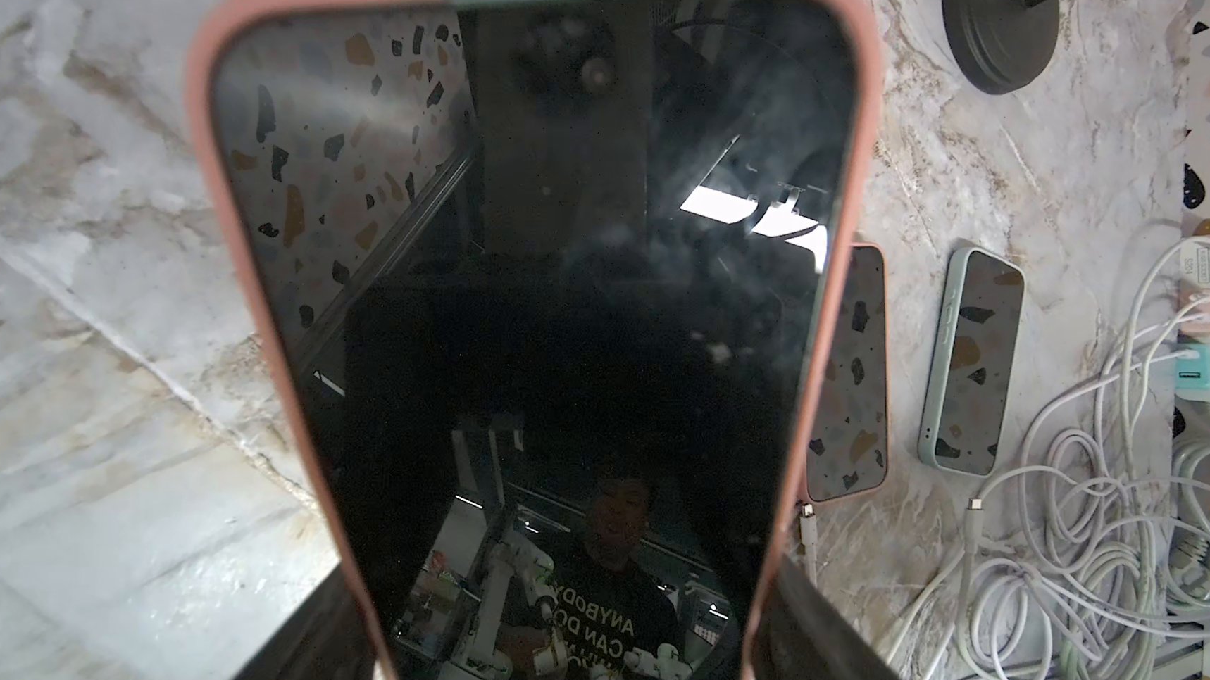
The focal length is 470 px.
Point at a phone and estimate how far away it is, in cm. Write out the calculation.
Location: (985, 283)
Edge pixels: (954, 471), (992, 253)
Size in pixels = √((992 - 954)² + (471 - 253)²) = 221 px
Real size ≈ 14.9 cm
Depth = focal length × real size / size in pixels = 470 × 14.9 / 221 = 31.7 cm
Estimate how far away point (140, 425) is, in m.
0.180
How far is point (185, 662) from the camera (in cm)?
18.6
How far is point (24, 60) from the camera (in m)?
0.167
